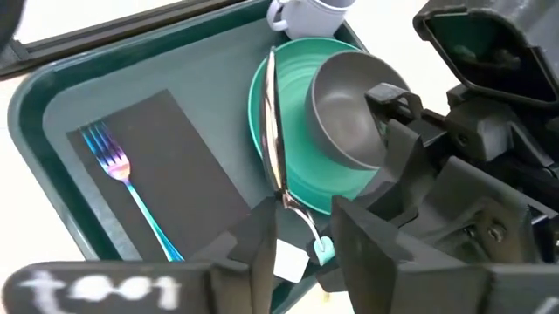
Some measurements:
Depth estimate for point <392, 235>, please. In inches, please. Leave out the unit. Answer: 3
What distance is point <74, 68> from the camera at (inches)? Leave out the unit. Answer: 12
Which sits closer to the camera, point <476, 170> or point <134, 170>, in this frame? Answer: point <476, 170>
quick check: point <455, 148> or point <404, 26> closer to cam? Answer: point <455, 148>
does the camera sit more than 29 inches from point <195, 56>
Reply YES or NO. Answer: NO
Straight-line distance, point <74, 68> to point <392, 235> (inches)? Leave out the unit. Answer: 14
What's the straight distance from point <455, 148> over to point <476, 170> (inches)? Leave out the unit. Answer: 1
